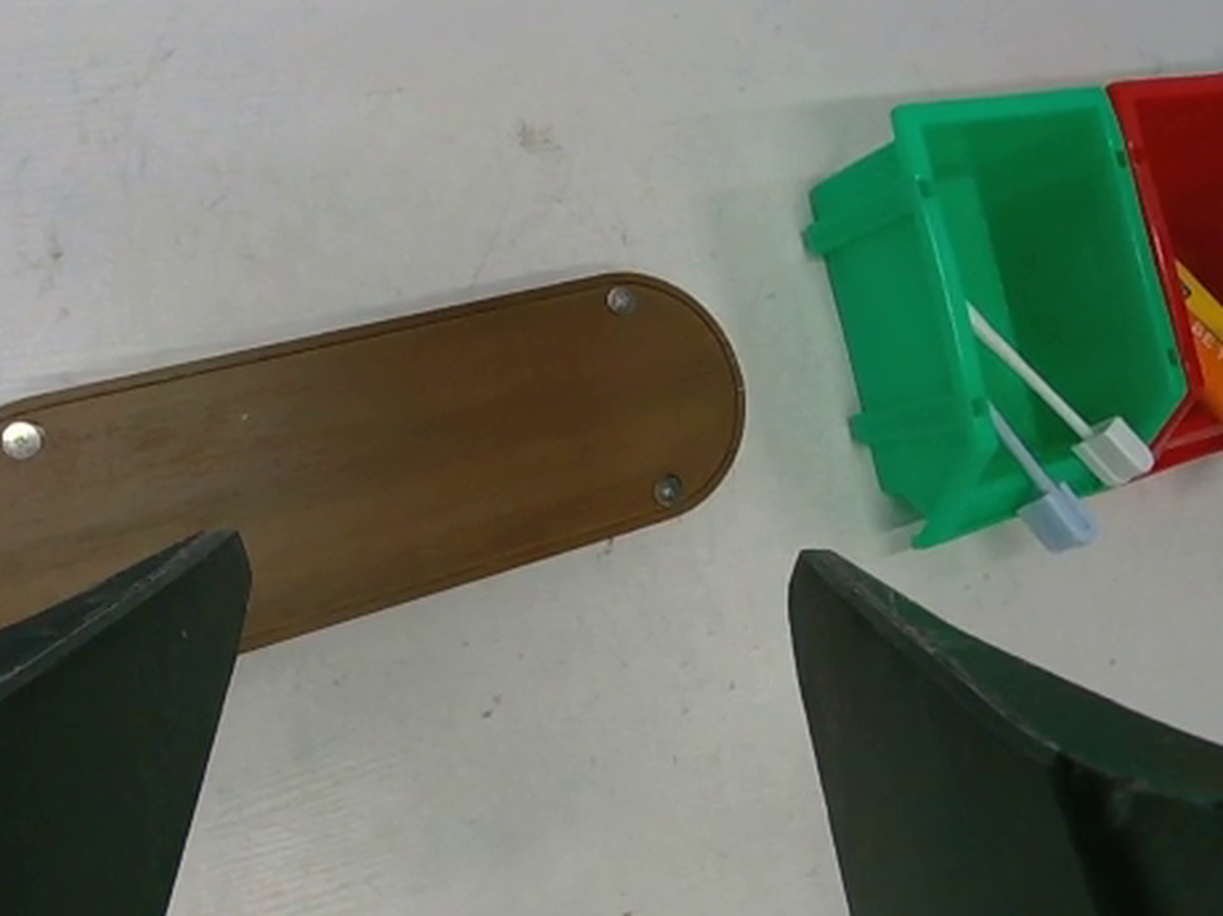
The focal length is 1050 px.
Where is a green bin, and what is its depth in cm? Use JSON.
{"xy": [998, 200], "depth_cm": 50.8}
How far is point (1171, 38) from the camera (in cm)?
58.6
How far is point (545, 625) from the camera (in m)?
0.417
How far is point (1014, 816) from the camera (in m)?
0.076
